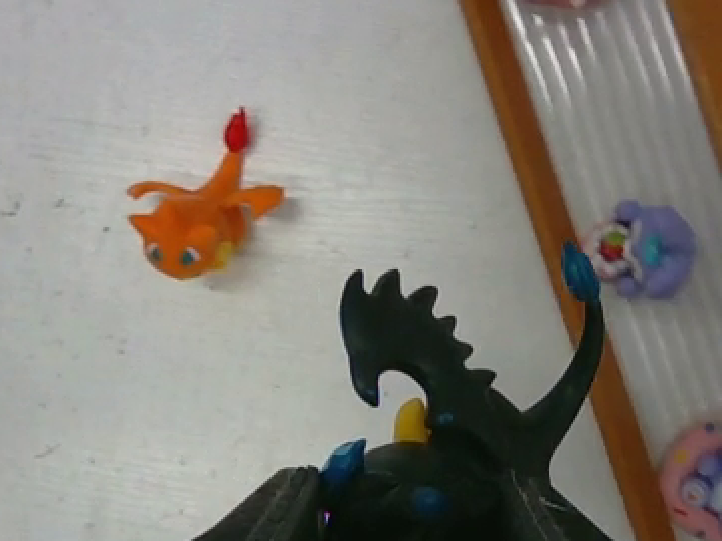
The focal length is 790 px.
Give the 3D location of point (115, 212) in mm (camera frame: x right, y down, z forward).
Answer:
(-126, -29, 420)

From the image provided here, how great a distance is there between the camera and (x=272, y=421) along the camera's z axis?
0.411 metres

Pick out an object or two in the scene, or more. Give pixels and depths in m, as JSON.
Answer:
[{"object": "orange-brown shelf", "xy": [501, 113], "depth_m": 0.381}, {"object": "black winged toy", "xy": [435, 457], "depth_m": 0.142}]

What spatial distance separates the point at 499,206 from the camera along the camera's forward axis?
0.403m

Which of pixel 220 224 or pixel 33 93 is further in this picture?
pixel 33 93

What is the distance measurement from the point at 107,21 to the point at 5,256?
133mm

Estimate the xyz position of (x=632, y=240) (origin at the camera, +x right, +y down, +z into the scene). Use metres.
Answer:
(0.123, -0.014, 0.354)

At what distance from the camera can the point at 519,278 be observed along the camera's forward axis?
40.1cm

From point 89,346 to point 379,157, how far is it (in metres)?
0.180

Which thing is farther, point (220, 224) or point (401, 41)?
point (401, 41)

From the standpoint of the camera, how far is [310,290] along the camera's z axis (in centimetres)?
41.1

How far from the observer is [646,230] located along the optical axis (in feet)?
1.139

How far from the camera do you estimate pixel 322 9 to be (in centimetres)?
41.3

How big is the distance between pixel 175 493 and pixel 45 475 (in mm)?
70

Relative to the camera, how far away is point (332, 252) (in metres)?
0.410

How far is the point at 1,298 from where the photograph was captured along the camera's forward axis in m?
0.424

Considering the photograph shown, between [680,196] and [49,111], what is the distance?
1.067 feet

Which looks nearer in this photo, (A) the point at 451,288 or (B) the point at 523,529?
(B) the point at 523,529
